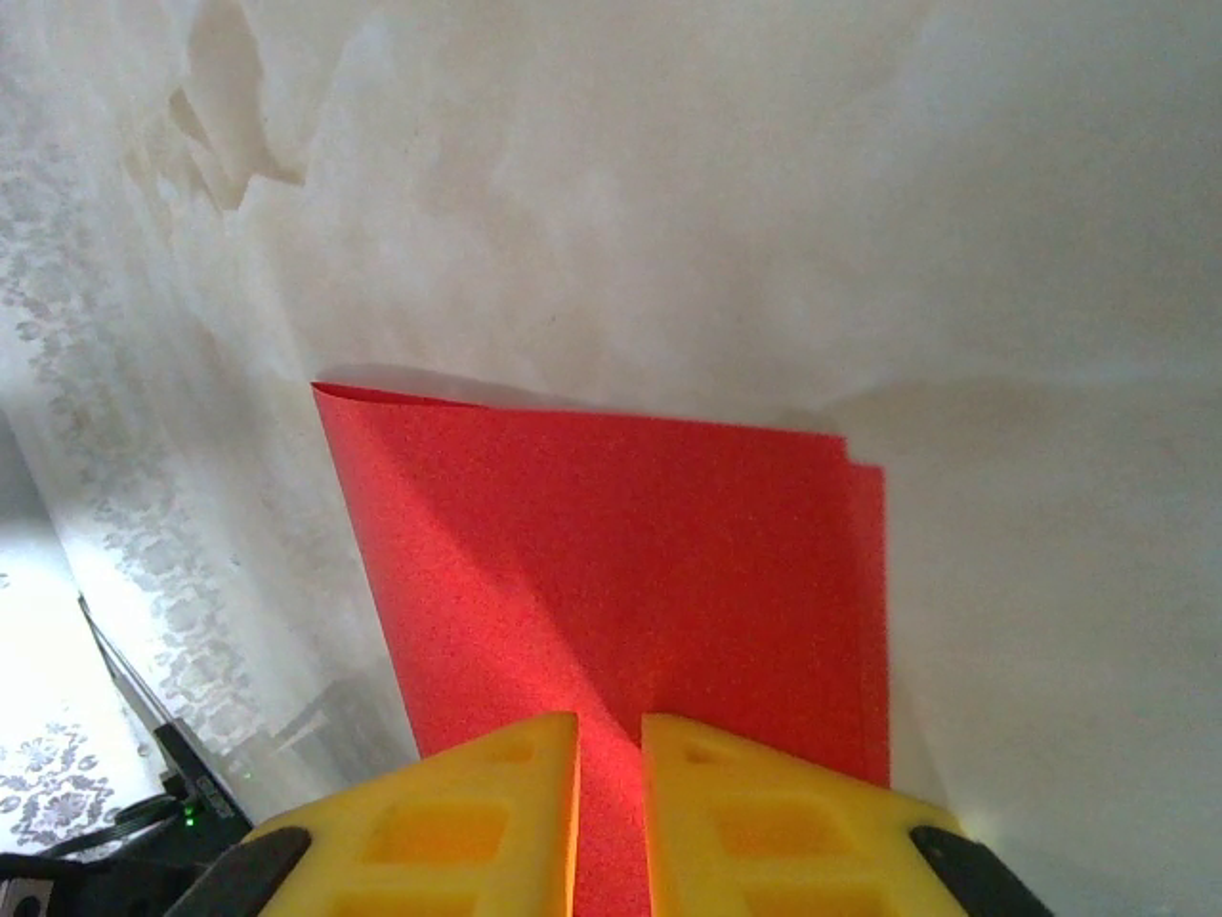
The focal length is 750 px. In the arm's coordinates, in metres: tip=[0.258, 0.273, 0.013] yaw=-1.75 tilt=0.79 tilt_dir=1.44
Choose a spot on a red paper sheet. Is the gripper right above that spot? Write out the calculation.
Red paper sheet: pixel (613, 568)
Spot straight below the gripper: (629, 740)
Error right in the picture: about -0.002 m
Error up in the picture: about 0.025 m
Picture right, in the arm's axes = (cos(yaw), sin(yaw)) = (cos(-1.75), sin(-1.75)) = (-0.178, -0.984)
Picture up, in the arm's axes = (-sin(yaw), cos(yaw)) = (0.984, -0.178)
Move = error right * picture right + error up * picture up = -0.002 * (-0.178, -0.984) + 0.025 * (0.984, -0.178) = (0.025, -0.002) m
Target = tip + move = (0.258, 0.273) + (0.025, -0.002) = (0.283, 0.271) m
Length of the move = sqrt(0.025^2 + (-0.002)^2) = 0.025 m
Lined up (within 0.02 m)? 0.025 >= 0.02, so no
